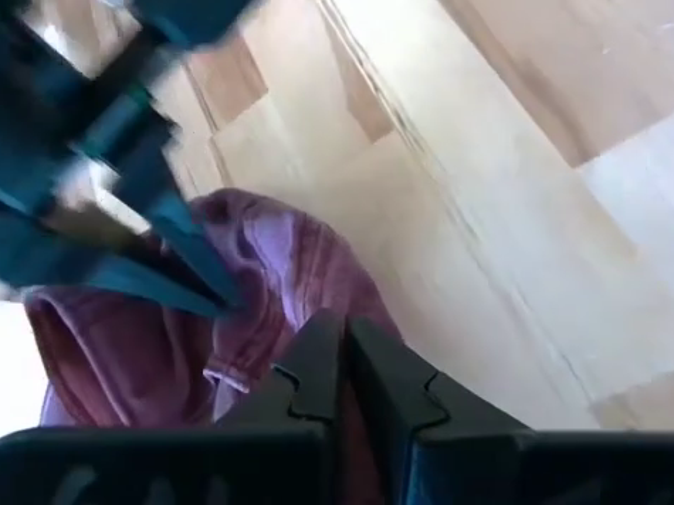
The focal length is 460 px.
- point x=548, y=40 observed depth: 0.199 meters
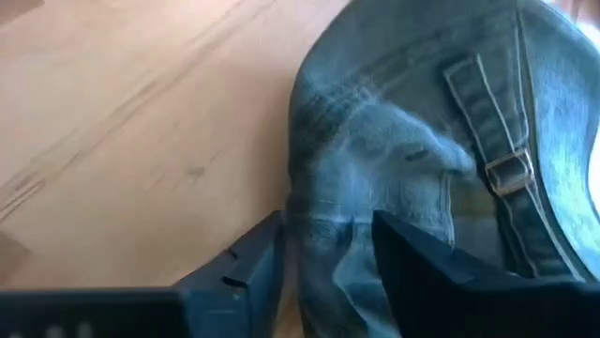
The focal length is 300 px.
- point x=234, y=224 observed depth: 0.102 meters
